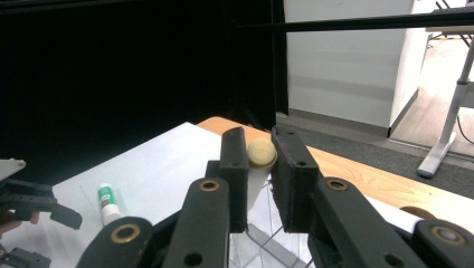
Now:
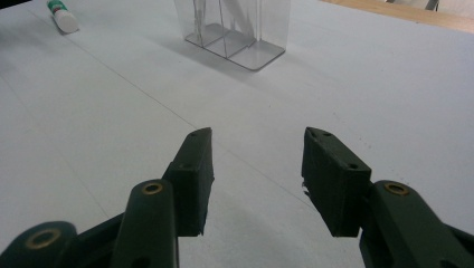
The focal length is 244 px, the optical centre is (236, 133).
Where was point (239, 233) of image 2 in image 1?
out of view
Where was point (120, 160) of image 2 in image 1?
out of view
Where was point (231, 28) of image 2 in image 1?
out of view
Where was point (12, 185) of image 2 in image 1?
out of view
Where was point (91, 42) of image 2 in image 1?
hidden
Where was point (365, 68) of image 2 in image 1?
out of view
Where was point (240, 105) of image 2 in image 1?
out of view
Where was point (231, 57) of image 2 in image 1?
out of view
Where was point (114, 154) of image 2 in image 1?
out of view
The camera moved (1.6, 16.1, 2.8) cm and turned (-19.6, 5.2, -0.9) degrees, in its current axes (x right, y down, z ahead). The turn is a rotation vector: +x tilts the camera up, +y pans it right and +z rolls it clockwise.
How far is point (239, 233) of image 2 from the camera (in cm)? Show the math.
In image 1: out of view, so can't triangulate
Depth by eye ≈ 14.9 cm
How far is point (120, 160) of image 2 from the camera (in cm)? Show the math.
In image 1: out of view, so can't triangulate
Depth by eye ≈ 19.4 cm
